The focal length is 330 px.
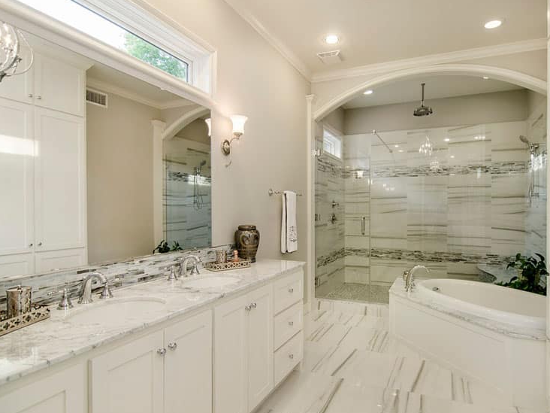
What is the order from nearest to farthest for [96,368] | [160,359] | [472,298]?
1. [96,368]
2. [160,359]
3. [472,298]

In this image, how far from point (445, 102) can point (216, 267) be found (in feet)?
14.3

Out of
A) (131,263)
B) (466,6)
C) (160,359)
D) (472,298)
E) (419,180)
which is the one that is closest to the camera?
(160,359)

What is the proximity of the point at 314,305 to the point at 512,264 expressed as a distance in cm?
242

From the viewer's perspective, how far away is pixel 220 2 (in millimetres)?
2478

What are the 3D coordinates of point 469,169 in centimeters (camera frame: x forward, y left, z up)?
(466, -279, 53)

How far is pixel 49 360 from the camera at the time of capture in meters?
0.93

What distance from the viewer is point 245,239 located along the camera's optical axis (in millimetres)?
2543

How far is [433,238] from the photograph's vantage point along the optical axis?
16.1 ft

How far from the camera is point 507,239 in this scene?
174 inches

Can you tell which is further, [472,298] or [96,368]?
[472,298]

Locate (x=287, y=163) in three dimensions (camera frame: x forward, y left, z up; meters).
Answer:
(3.48, -0.13, 0.45)

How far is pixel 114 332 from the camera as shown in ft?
3.68

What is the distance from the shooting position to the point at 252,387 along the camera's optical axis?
6.19 ft

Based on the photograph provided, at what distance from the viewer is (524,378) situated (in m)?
2.11

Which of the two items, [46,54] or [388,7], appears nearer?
[46,54]

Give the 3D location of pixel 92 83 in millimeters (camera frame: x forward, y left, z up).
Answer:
(1627, 868, 586)

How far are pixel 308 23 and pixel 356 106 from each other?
2547 millimetres

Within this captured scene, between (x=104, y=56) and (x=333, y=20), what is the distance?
197 centimetres

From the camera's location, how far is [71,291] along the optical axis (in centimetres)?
149

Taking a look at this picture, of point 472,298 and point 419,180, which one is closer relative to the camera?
point 472,298

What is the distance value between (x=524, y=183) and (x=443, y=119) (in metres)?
1.40

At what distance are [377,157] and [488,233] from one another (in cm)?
190
